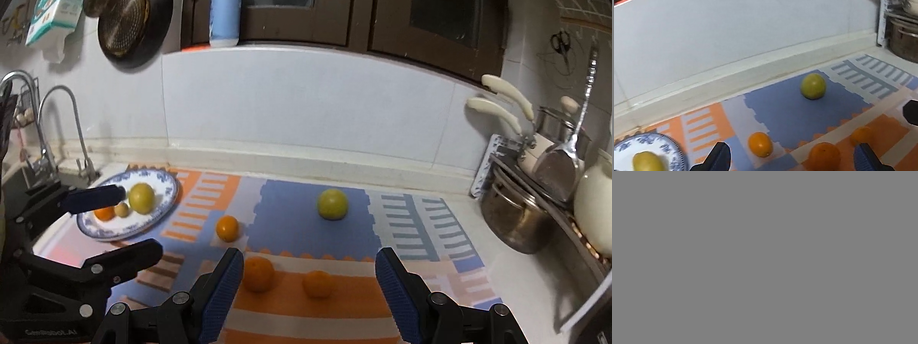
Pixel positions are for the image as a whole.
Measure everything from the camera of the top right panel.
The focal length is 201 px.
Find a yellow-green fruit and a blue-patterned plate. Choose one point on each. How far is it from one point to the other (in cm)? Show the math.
Yellow-green fruit: at (813, 85), depth ≈ 36.3 cm
Blue-patterned plate: at (672, 148), depth ≈ 26.5 cm
Gap across the image ≈ 24.7 cm
Depth gap = 36.3 - 26.5 = 9.8 cm
Distance = sqrt(gap across the image^2 + depth gap^2) = sqrt(24.7^2 + 9.8^2) = 26.6 cm
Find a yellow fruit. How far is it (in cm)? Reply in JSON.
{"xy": [649, 168], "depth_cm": 20.1}
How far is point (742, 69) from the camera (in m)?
0.412
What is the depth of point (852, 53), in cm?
56.3
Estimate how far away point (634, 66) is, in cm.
29.0
